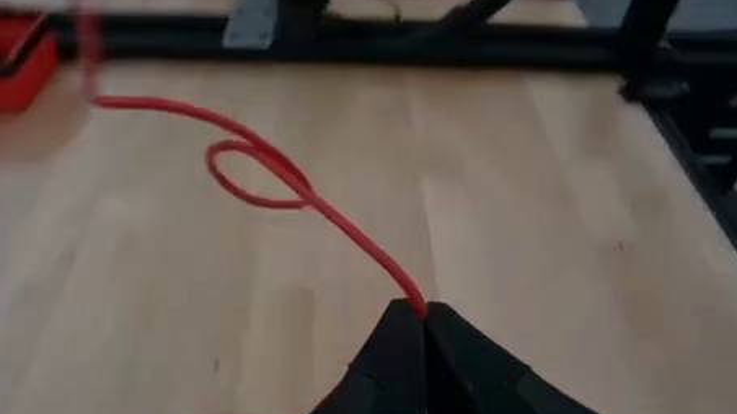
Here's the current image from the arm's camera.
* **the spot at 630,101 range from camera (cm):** 56
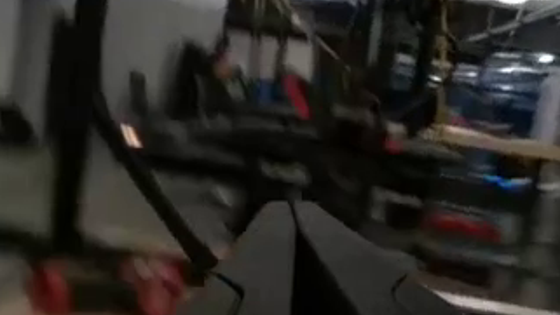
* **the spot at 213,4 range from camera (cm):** 468
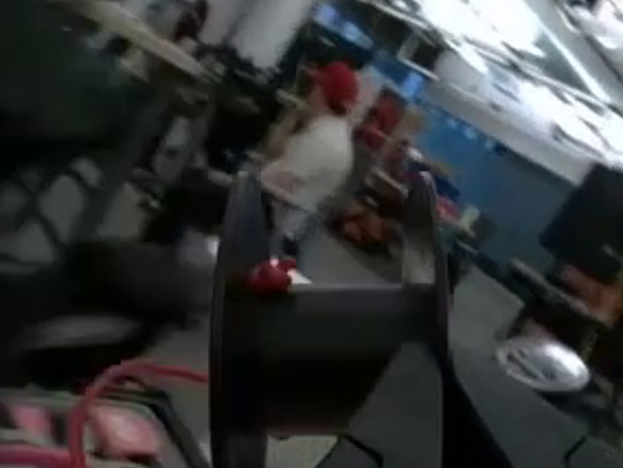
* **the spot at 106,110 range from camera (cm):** 18
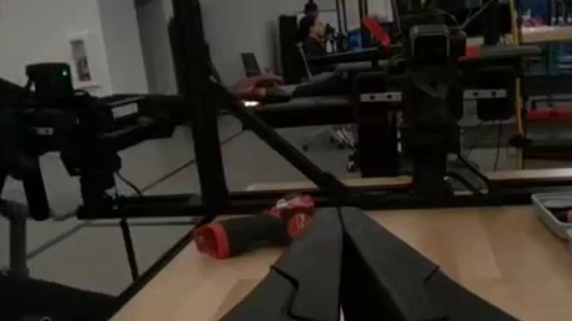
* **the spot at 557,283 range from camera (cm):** 49
